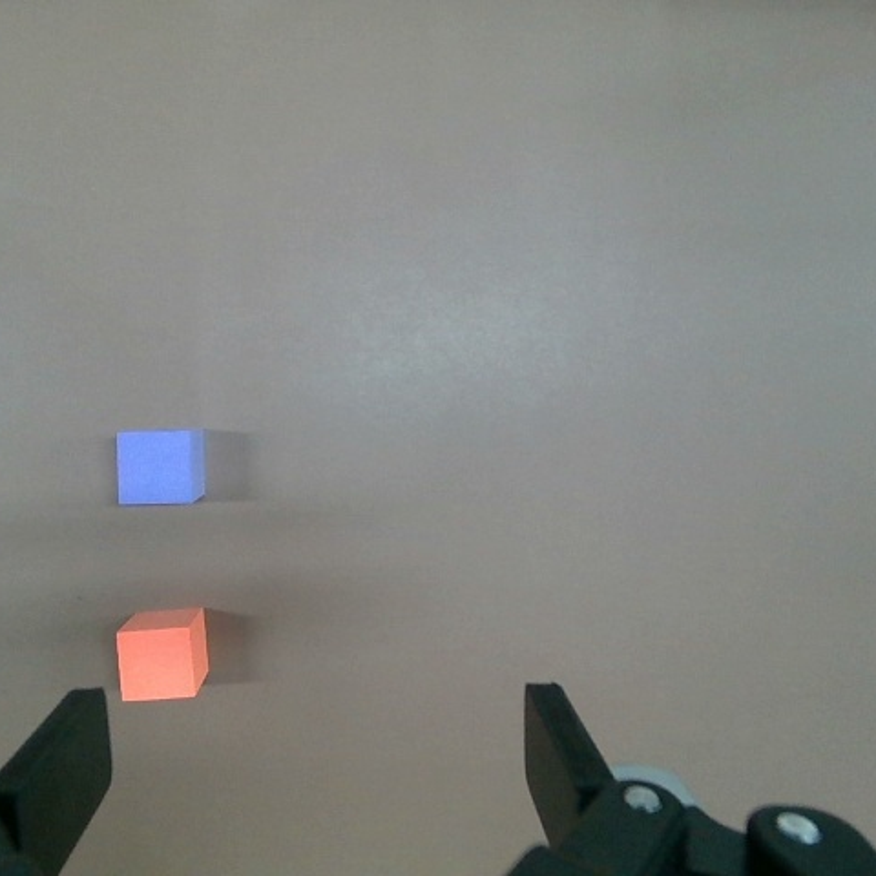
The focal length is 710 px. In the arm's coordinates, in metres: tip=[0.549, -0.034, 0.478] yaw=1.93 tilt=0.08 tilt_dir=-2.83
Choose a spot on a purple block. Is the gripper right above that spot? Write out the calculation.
Purple block: pixel (156, 466)
Going straight down, the gripper lands at: (346, 484)
Offset right in the image ≈ -0.154 m
Offset up in the image ≈ 0.025 m
Image right, in the arm's axes = (cos(yaw), sin(yaw)) = (cos(1.93), sin(1.93)) = (-0.352, 0.936)
Image up, in the arm's axes = (-sin(yaw), cos(yaw)) = (-0.936, -0.352)
Move = offset right * image right + offset up * image up = -0.154 * (-0.352, 0.936) + 0.025 * (-0.936, -0.352) = (0.031, -0.153) m
Target = tip + move = (0.549, -0.034) + (0.031, -0.153) = (0.580, -0.187) m
Distance to move = sqrt(0.031^2 + (-0.153)^2) = 0.156 m
Lined up (within 0.02 m)? 0.156 >= 0.02, so no
